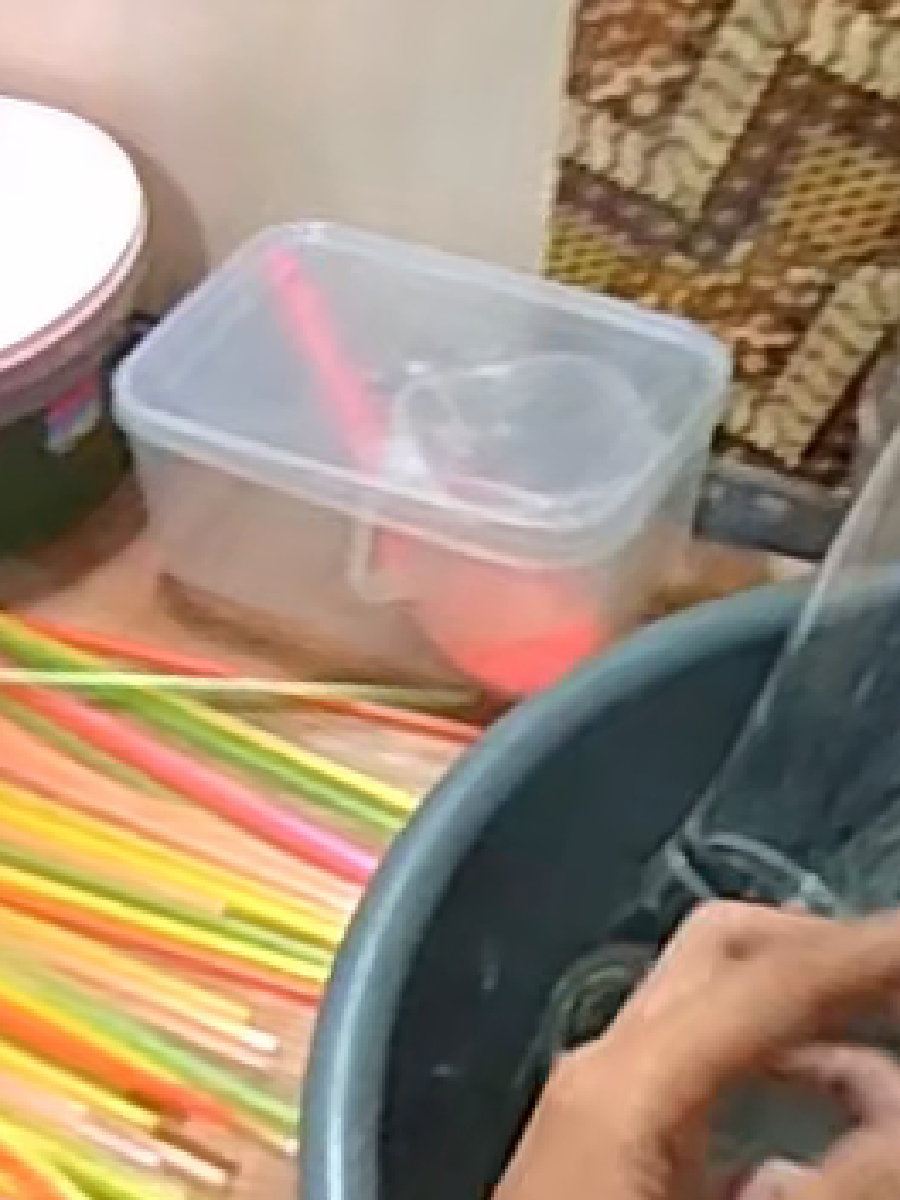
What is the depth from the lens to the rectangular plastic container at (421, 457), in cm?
74.4
